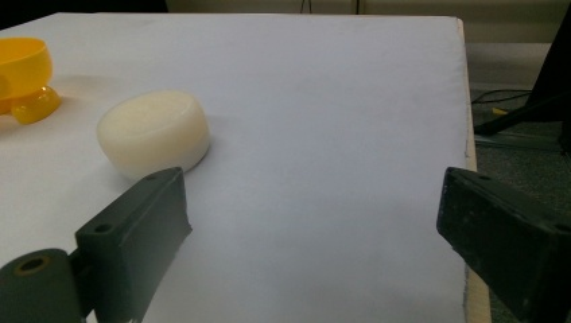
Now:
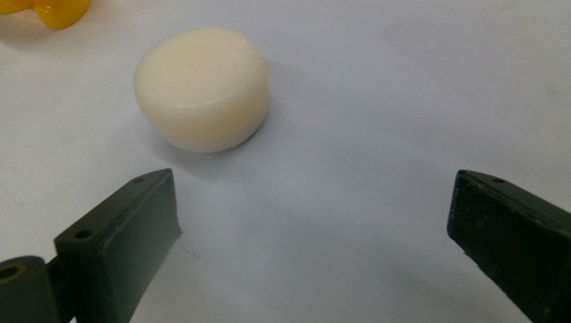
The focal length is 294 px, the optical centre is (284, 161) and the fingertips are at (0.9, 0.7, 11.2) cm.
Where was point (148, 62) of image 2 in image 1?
[109, 115]
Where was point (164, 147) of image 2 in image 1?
[123, 182]
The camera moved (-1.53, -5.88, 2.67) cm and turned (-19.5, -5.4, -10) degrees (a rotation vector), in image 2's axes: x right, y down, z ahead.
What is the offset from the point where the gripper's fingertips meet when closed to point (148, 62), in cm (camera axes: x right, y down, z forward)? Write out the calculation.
In image 1: (109, 115)
Lens distortion: small
Corrected for the turn = (109, 115) rotated by (19.5, 5.4, 10) degrees = (144, -24)
Parallax in y = -24 - 62 = -86 px
Pixels from centre = -24 - 161 = -185 px
Depth = (focal length * move down - pixels from centre * move ahead) / parallax = (294 * (-5.88) - (-185) * 2.67) / (-86) = (-1728.72 - (-493.95)) / (-86) = -1234.77 / (-86) = 14.4 cm
Right of the camera = (x - centre x) * depth / focal length = (148 - 284) * 14.4 / 294 = -6.7 cm
Down from the camera = (y - centre y) * depth / focal length = (62 - 161) * 14.4 / 294 = -4.8 cm
Offset = (right, down, depth) - fingertips = (-6.7, -4.8, 14.4) - (0.9, 0.7, 11.2) = (-7.6, -5.5, 3.2) cm
If I closed now, would that point be between the fingertips? no
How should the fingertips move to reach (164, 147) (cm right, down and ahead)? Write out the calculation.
In image 1: (123, 182)
Lens distortion: small
Corrected for the turn = (123, 182) rotated by (19.5, 5.4, 10) degrees = (158, 55)
Parallax in y = 55 - 147 = -92 px
Pixels from centre = 55 - 161 = -106 px
Depth = (focal length * move down - pixels from centre * move ahead) / parallax = (294 * (-5.88) - (-106) * 2.67) / (-92) = (-1728.72 - (-283.02)) / (-92) = -1445.7 / (-92) = 15.7 cm
Right of the camera = (x - centre x) * depth / focal length = (164 - 284) * 15.7 / 294 = -6.4 cm
Down from the camera = (y - centre y) * depth / focal length = (147 - 161) * 15.7 / 294 = -0.7 cm
Offset = (right, down, depth) - fingertips = (-6.4, -0.7, 15.7) - (0.9, 0.7, 11.2) = (-7.3, -1.4, 4.5) cm
If I closed now, would that point be between the fingertips? no
